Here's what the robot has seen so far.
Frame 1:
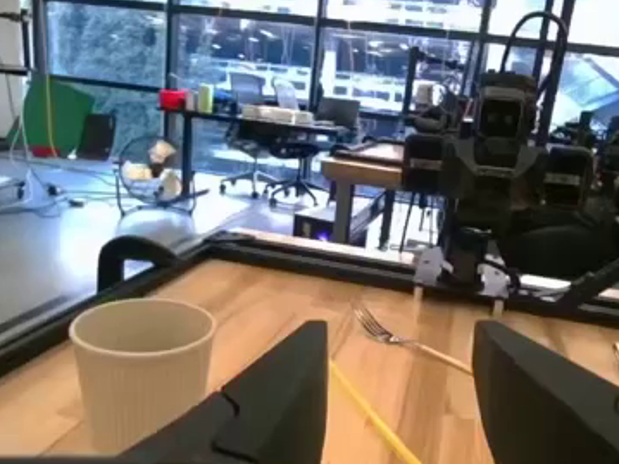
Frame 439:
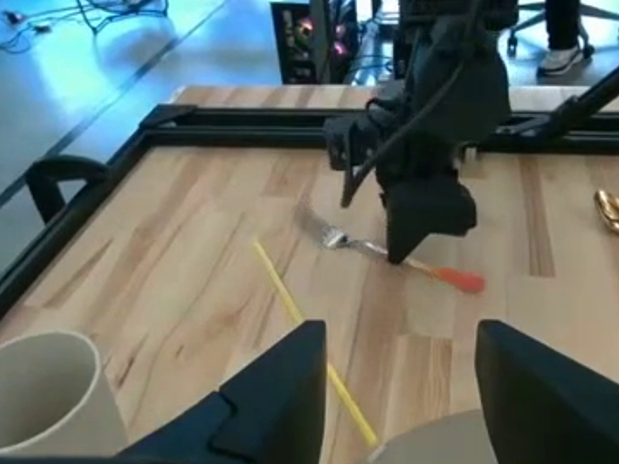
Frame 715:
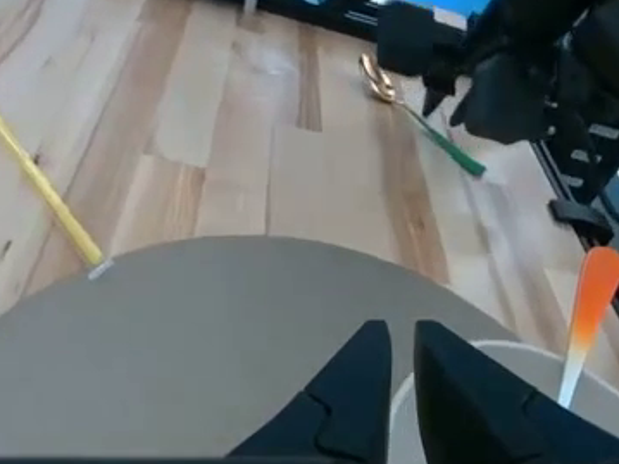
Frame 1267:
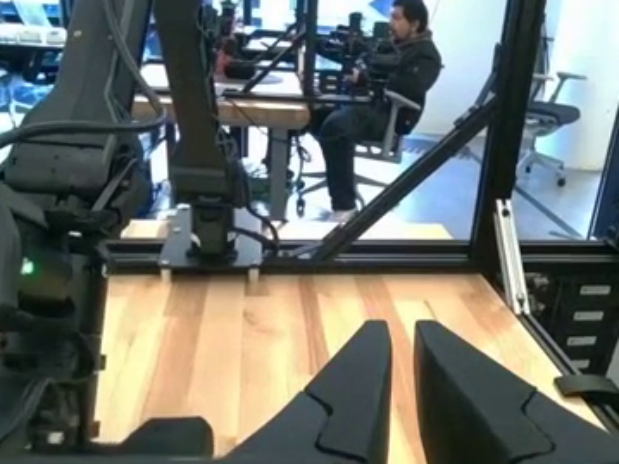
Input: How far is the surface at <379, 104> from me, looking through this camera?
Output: about 9.8 feet
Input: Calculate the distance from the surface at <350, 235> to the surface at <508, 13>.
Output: about 1.1 feet
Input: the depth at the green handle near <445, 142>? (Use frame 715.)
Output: about 1.7 feet
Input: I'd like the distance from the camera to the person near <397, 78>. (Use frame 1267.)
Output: about 9.6 feet
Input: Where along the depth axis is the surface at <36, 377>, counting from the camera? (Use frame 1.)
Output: about 1.5 feet
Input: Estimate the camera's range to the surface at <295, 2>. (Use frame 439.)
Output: about 8.1 feet
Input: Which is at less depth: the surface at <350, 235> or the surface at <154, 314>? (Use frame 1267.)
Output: the surface at <154, 314>
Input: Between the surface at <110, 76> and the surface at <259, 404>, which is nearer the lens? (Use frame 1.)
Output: the surface at <259, 404>
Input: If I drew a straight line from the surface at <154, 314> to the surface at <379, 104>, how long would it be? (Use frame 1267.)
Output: about 8.4 feet
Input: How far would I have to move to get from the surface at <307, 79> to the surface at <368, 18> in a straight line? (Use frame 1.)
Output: about 2.2 feet
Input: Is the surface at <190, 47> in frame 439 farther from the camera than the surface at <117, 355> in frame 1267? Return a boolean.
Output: true
